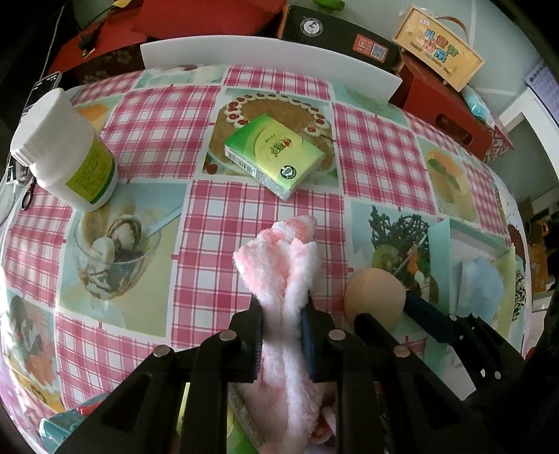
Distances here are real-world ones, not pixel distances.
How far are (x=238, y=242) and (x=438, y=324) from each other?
0.509ft

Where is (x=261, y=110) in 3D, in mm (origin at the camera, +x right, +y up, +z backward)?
(-16, 124, -179)

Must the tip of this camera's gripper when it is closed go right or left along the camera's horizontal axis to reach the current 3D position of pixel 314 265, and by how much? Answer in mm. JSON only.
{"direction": "right", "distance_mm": 18}

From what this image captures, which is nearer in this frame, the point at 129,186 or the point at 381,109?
the point at 129,186

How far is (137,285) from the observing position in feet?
0.40

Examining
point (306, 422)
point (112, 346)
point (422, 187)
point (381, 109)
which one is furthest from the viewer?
point (381, 109)

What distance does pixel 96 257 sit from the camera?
0.12 meters

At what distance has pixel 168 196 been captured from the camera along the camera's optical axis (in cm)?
14.5

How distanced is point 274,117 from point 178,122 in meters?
0.09

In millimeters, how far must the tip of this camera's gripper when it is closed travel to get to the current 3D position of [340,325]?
52

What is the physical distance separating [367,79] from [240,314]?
1.108 ft

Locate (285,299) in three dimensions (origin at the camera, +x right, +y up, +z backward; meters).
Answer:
(0.004, -0.030, -0.105)

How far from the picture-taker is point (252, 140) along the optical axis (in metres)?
0.14

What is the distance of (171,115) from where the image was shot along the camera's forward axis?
0.16 m

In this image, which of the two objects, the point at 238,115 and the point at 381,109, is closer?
the point at 238,115

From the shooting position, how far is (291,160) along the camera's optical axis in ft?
0.46

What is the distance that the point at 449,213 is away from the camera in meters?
0.19

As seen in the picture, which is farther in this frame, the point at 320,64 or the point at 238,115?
the point at 320,64

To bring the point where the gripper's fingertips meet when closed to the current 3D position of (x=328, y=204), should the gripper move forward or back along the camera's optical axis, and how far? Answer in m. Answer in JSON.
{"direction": "forward", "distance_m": 0.034}

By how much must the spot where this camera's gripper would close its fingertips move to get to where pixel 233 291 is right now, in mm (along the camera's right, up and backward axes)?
(-29, 2, -4)

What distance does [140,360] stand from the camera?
0.11 meters

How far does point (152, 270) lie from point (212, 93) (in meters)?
0.18

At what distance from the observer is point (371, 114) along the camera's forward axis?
0.21 metres

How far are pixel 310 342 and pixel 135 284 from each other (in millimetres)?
121

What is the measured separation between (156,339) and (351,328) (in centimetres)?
13.5

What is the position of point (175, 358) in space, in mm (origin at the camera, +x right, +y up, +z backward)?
(-40, -46, -68)

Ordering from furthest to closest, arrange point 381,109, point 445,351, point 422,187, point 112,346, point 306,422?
1. point 381,109
2. point 422,187
3. point 445,351
4. point 112,346
5. point 306,422
